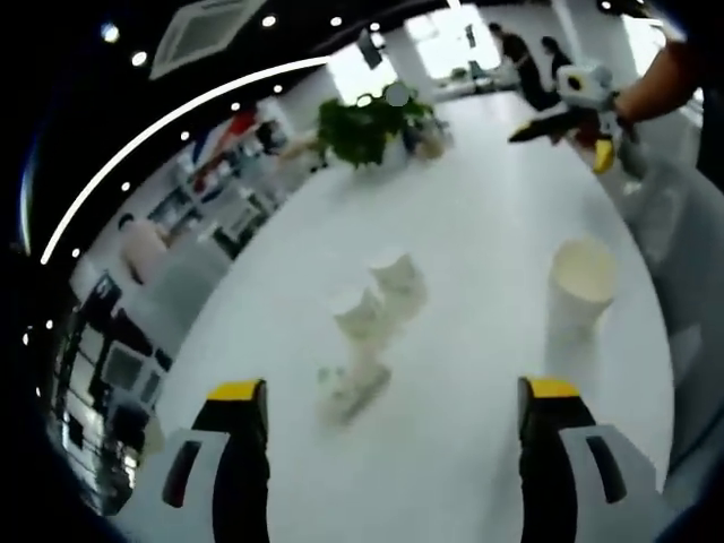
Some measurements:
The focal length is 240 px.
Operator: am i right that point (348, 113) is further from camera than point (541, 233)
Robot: Yep
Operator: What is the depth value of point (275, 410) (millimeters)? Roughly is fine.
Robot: 305 mm
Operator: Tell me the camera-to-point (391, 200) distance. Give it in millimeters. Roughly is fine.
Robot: 582 mm
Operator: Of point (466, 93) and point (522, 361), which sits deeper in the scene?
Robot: Point (466, 93)
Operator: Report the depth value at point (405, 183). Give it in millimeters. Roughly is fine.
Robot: 621 mm
